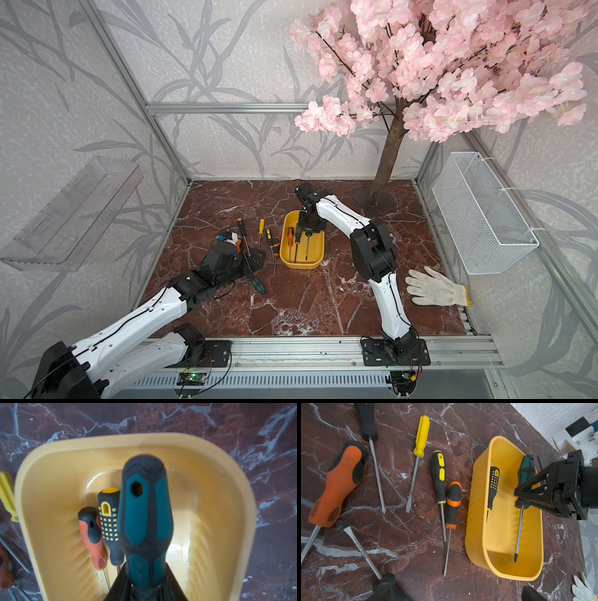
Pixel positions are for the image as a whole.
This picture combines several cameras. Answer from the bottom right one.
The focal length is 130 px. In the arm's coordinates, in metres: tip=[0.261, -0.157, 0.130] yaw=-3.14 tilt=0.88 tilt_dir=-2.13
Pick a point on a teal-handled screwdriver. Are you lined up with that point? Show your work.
Teal-handled screwdriver: at (525, 469)
Going straight down, the gripper lands at: (409, 573)
Offset right in the image ~ 0.196 m
Offset up in the image ~ 0.180 m
Image right, in the arm's axes = (cos(yaw), sin(yaw)) = (cos(-3.14), sin(-3.14)) = (-1.000, -0.002)
Image up, in the arm's axes = (-sin(yaw), cos(yaw)) = (0.002, -1.000)
Move = offset right * image right + offset up * image up = 0.196 * (-1.000, -0.002) + 0.180 * (0.002, -1.000) = (-0.196, -0.180) m
Goal = tip + move = (0.261, -0.157) + (-0.196, -0.180) = (0.065, -0.337) m
Length of the move = sqrt((-0.196)**2 + (-0.180)**2) = 0.266 m
Lined up (within 0.02 m)? 0.266 >= 0.02, so no
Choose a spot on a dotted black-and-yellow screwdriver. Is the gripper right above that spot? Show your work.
Dotted black-and-yellow screwdriver: at (493, 485)
Going straight down, the gripper lands at: (409, 573)
Offset right in the image ~ 0.150 m
Offset up in the image ~ 0.153 m
Image right, in the arm's axes = (cos(yaw), sin(yaw)) = (cos(-3.14), sin(-3.14)) = (-1.000, -0.002)
Image up, in the arm's axes = (-sin(yaw), cos(yaw)) = (0.002, -1.000)
Move = offset right * image right + offset up * image up = 0.150 * (-1.000, -0.002) + 0.153 * (0.002, -1.000) = (-0.150, -0.153) m
Goal = tip + move = (0.261, -0.157) + (-0.150, -0.153) = (0.111, -0.310) m
Length of the move = sqrt((-0.150)**2 + (-0.153)**2) = 0.214 m
Lined up (within 0.02 m)? 0.214 >= 0.02, so no
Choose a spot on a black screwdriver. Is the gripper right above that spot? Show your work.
Black screwdriver: at (366, 419)
Going straight down, the gripper lands at: (409, 573)
Offset right in the image ~ -0.078 m
Offset up in the image ~ 0.190 m
Image right, in the arm's axes = (cos(yaw), sin(yaw)) = (cos(-3.14), sin(-3.14)) = (-1.000, -0.002)
Image up, in the arm's axes = (-sin(yaw), cos(yaw)) = (0.002, -1.000)
Move = offset right * image right + offset up * image up = -0.078 * (-1.000, -0.002) + 0.190 * (0.002, -1.000) = (0.078, -0.190) m
Goal = tip + move = (0.261, -0.157) + (0.078, -0.190) = (0.339, -0.347) m
Length of the move = sqrt(0.078**2 + (-0.190)**2) = 0.205 m
Lined up (within 0.02 m)? 0.205 >= 0.02, so no
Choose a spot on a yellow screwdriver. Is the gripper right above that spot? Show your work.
Yellow screwdriver: at (422, 435)
Going straight down, the gripper lands at: (409, 573)
Offset right in the image ~ -0.001 m
Offset up in the image ~ 0.203 m
Image right, in the arm's axes = (cos(yaw), sin(yaw)) = (cos(-3.14), sin(-3.14)) = (-1.000, -0.002)
Image up, in the arm's axes = (-sin(yaw), cos(yaw)) = (0.002, -1.000)
Move = offset right * image right + offset up * image up = -0.001 * (-1.000, -0.002) + 0.203 * (0.002, -1.000) = (0.001, -0.203) m
Goal = tip + move = (0.261, -0.157) + (0.001, -0.203) = (0.262, -0.360) m
Length of the move = sqrt(0.001**2 + (-0.203)**2) = 0.203 m
Lined up (within 0.02 m)? 0.203 >= 0.02, so no
